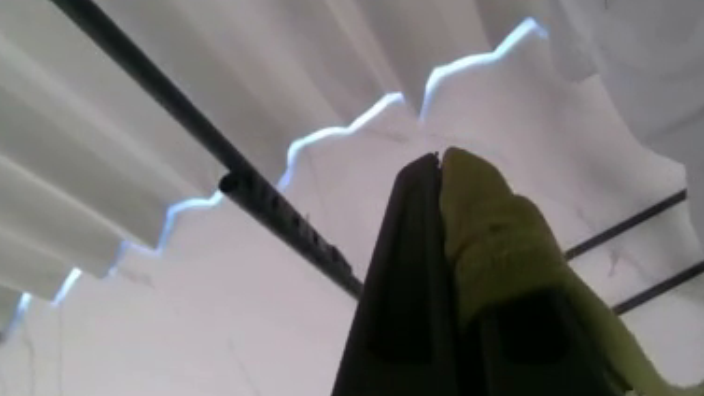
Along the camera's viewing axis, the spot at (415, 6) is one hundred thirty-five centimetres out.
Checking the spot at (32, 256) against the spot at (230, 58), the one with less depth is the spot at (230, 58).
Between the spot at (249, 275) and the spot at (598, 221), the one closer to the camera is the spot at (598, 221).
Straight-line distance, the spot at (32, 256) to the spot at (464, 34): one hundred twenty-three centimetres.
